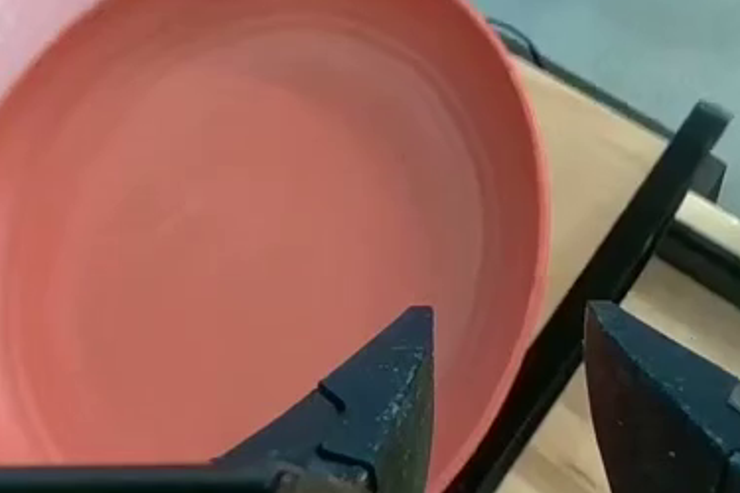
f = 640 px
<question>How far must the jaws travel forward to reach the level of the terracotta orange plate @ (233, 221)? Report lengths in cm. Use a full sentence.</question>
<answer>The approach-axis offset between the TCP and the terracotta orange plate @ (233, 221) is 9.9 centimetres.</answer>
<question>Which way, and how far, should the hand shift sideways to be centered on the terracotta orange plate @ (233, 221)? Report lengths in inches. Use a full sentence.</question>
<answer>The left/right gap between the gripper fingers and the terracotta orange plate @ (233, 221) measures 3.2 inches left.</answer>
